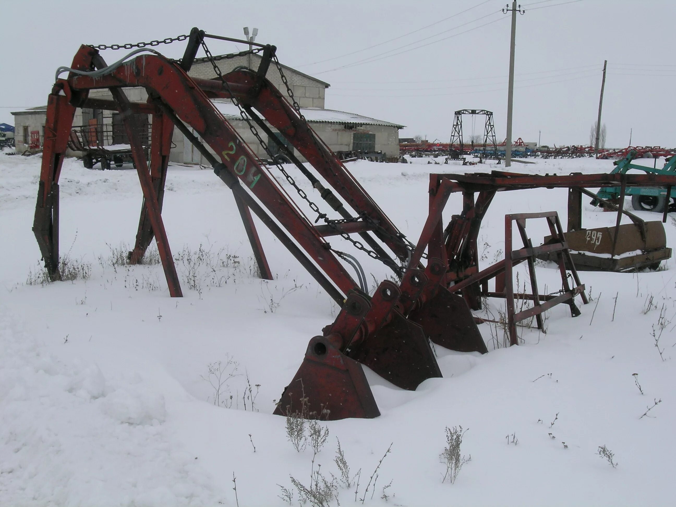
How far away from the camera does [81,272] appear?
6902 millimetres

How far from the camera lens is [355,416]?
346cm

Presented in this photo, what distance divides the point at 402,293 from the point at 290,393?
1353 mm

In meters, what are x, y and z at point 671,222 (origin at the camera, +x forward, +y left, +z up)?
(12.64, -7.76, 0.71)

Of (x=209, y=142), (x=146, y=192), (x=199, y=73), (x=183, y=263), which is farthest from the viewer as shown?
(x=199, y=73)

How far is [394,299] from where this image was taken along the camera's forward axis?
3844 mm

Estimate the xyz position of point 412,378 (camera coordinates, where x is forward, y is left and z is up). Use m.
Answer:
(4.20, -0.58, -0.97)

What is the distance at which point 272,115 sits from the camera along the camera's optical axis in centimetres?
572

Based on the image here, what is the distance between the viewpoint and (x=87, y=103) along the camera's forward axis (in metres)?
6.34

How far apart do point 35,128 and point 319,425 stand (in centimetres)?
3411

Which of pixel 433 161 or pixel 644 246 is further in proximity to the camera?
pixel 433 161

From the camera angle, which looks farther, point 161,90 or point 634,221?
point 634,221

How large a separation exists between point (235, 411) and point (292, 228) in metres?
1.58

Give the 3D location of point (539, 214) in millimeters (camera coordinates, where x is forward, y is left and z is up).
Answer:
(5281, -1959, 379)

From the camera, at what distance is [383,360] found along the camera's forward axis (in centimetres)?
429

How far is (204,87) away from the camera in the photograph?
17.7 ft

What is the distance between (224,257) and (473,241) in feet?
14.4

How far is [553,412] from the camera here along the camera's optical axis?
340 cm

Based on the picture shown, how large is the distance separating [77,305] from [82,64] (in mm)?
2609

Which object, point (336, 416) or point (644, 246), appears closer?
point (336, 416)

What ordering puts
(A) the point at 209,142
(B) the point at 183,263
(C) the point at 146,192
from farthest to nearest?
1. (B) the point at 183,263
2. (C) the point at 146,192
3. (A) the point at 209,142

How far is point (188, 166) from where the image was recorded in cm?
2303

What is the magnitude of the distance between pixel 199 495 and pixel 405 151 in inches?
1797
